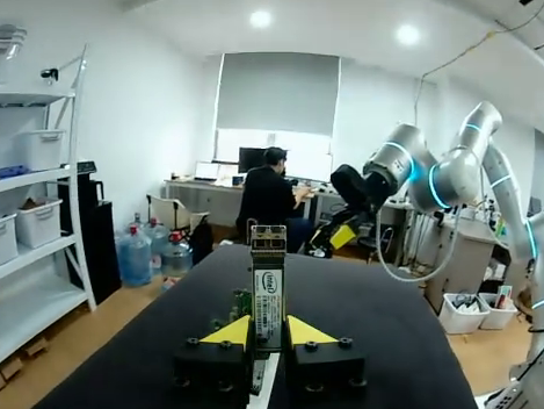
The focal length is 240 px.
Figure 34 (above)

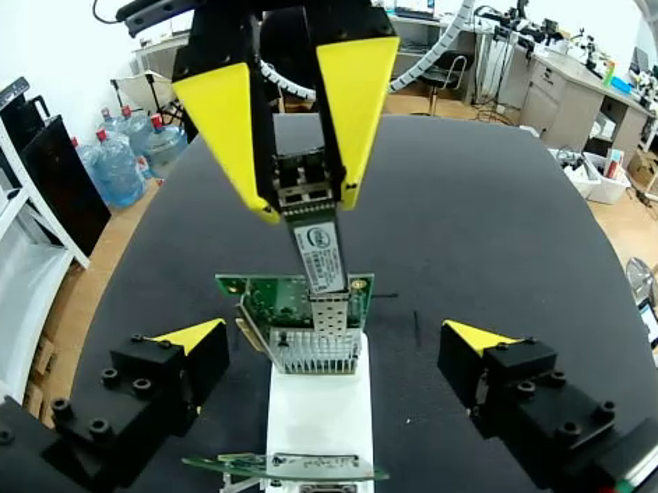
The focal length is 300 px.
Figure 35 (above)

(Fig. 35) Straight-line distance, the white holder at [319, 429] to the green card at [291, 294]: 0.13 m.
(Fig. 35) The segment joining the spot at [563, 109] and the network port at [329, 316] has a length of 1.97 m.
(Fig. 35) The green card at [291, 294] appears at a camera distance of 0.13 m.
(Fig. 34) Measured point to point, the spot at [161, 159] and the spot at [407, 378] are 2.89 m apart.
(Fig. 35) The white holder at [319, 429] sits 0.19 m from the camera.
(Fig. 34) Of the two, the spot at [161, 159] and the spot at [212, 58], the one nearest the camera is the spot at [161, 159].
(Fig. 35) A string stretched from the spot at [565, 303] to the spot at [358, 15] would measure 0.35 m.
